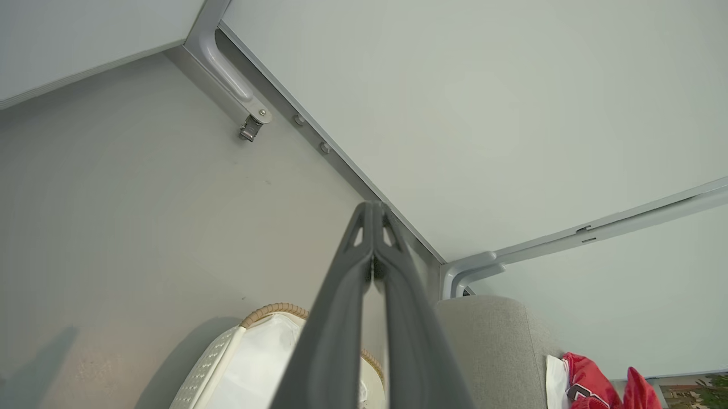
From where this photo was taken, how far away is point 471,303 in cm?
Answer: It's 61.4 centimetres away.
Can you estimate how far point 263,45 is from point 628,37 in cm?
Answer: Estimated: 67.1 centimetres.
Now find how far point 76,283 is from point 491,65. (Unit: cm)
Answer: About 68.9 centimetres apart.
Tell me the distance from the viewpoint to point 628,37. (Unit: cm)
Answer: I'd estimate 43.5 centimetres.
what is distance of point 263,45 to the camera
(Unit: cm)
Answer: 58.5 centimetres or so.
